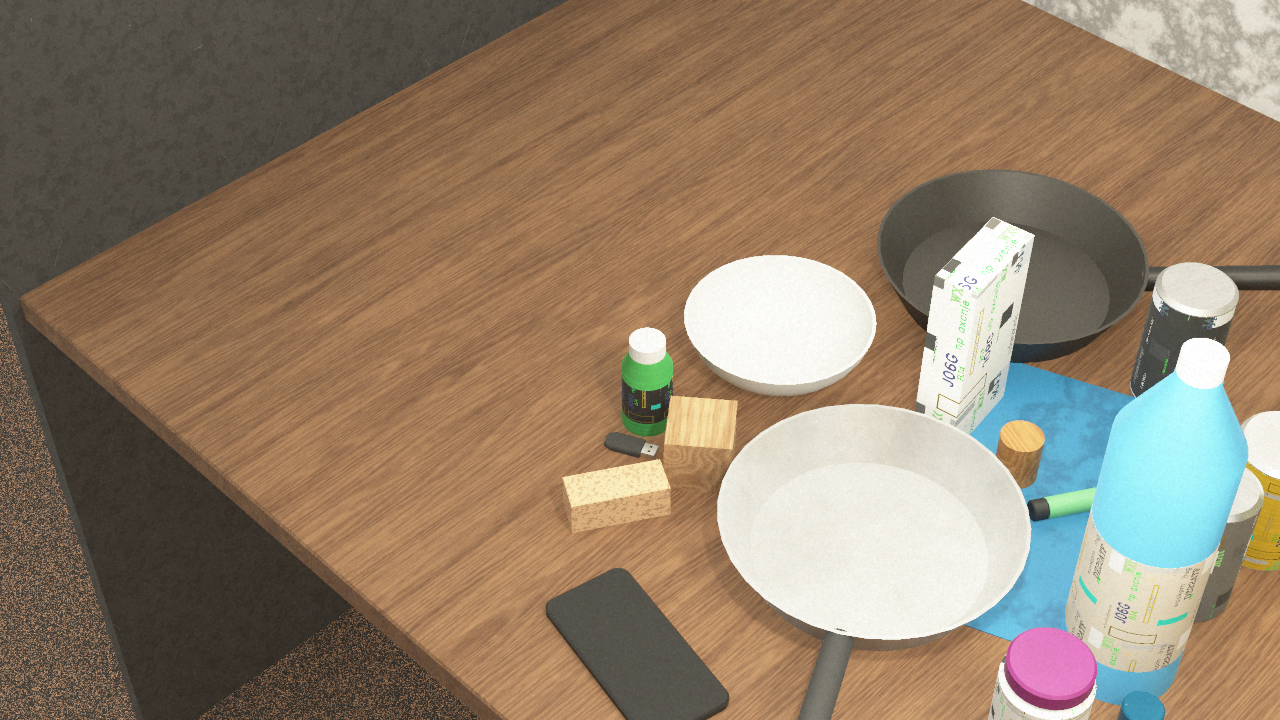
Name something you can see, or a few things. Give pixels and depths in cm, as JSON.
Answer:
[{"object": "can", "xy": [1182, 318], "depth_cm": 146.3}, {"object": "bottle", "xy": [646, 383], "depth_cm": 148.2}]

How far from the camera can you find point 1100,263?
5.486ft

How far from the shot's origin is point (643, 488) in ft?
4.723

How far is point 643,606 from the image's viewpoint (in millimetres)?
1385

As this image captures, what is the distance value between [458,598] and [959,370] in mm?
431

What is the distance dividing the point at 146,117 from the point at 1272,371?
3.362 feet

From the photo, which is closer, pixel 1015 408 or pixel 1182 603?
pixel 1182 603

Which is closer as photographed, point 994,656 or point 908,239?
point 994,656

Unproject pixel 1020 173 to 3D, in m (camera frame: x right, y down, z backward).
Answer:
(0.356, -0.175, -1.708)

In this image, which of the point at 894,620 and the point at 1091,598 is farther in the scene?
the point at 894,620

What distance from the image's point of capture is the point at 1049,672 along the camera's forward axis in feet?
3.877

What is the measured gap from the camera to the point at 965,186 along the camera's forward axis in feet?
5.612

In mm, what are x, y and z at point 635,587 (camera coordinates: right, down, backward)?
(-3, 174, -1398)

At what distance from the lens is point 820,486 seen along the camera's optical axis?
1.478m

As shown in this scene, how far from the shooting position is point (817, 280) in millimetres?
1616

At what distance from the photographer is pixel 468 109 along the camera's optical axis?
6.100 ft

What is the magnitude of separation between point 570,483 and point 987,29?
2.666ft

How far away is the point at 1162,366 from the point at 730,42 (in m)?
0.652
